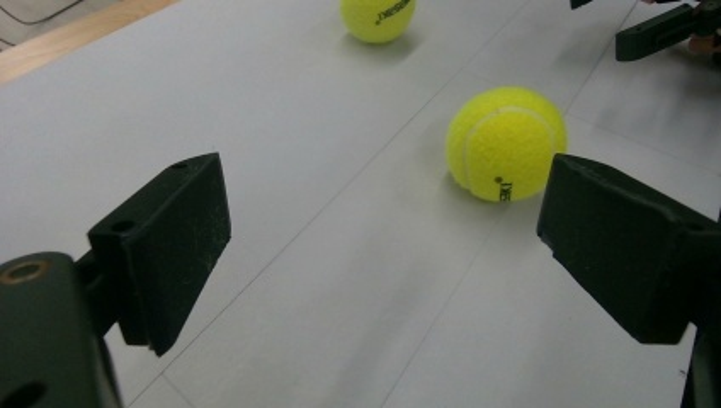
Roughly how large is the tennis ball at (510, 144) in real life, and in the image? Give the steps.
True size: about 6.3 cm
Endpoints: (446, 144), (565, 144)
Apparent size = 565 - 446 = 119 px
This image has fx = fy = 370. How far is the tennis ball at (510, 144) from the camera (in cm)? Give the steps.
Distance = focal length * true size / apparent size = 370 * 6.3 / 119 = 19.6 cm
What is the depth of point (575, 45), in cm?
34.7
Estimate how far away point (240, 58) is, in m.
0.326
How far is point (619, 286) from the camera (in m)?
0.074
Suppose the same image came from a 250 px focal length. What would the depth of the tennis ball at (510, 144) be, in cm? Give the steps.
Distance = focal length * true size / apparent size = 250 * 6.3 / 119 = 13.2 cm
